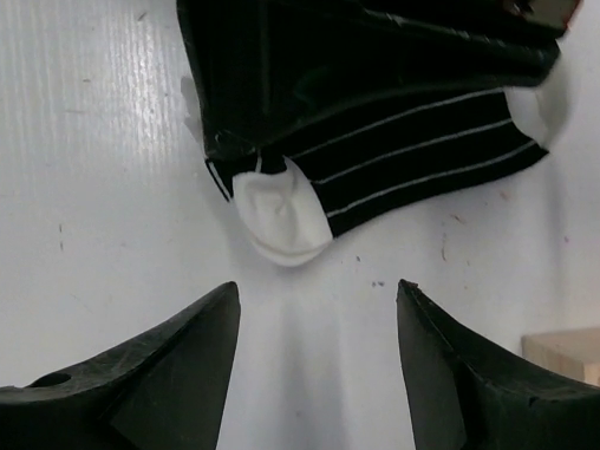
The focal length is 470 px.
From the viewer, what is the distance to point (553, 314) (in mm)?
234

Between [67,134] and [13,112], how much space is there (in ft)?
0.08

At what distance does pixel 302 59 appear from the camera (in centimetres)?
14.2

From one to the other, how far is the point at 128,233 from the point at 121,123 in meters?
0.05

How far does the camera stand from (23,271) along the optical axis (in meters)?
0.22

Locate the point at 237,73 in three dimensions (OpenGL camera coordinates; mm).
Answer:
(-19, 48, -149)

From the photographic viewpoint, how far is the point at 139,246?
221 mm

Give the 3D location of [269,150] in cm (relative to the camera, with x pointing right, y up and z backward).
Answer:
(-1.2, 3.0, -19.0)

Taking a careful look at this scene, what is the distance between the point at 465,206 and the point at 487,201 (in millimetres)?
12

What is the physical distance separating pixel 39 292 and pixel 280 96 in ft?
0.49

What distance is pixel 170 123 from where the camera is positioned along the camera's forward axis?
0.22 meters

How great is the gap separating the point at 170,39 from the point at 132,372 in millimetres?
181

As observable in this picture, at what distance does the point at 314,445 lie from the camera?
0.23 m

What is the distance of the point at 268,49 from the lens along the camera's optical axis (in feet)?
0.46

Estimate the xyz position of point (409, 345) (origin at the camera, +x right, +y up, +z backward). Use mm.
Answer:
(30, -33, -123)

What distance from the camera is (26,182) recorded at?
8.58 inches

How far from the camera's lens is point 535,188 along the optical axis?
232 millimetres
